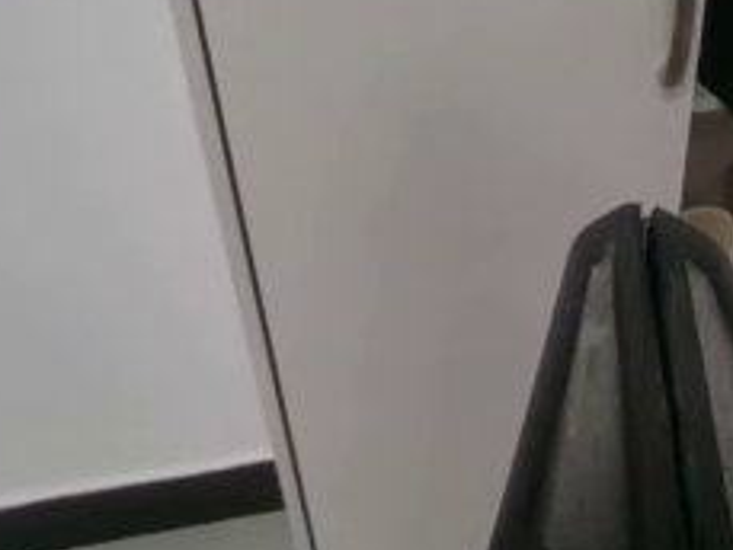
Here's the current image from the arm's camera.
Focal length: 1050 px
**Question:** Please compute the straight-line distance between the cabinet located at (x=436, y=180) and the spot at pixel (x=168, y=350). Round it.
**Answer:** 48 cm

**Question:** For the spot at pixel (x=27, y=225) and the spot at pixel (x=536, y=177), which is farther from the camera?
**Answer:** the spot at pixel (x=27, y=225)

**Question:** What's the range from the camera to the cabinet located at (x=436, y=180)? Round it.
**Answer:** 56 cm

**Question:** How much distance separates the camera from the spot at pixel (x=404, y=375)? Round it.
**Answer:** 64 cm

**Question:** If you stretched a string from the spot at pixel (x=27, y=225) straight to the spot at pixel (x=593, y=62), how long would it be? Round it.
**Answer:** 52 cm

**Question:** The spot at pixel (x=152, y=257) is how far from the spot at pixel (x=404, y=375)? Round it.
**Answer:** 34 cm

